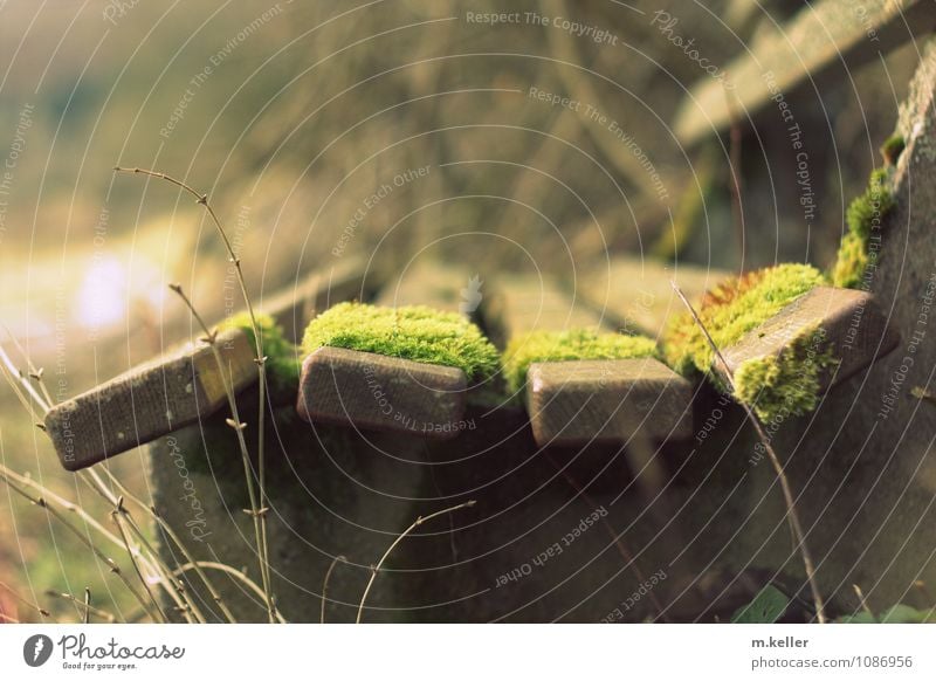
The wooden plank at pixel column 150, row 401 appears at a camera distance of 44.8cm.
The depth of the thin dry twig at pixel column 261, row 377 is 44.8cm.
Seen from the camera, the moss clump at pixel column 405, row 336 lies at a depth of 45.9cm.
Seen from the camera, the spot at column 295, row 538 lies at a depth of 48.4cm.
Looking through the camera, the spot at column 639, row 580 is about 49.7cm away.
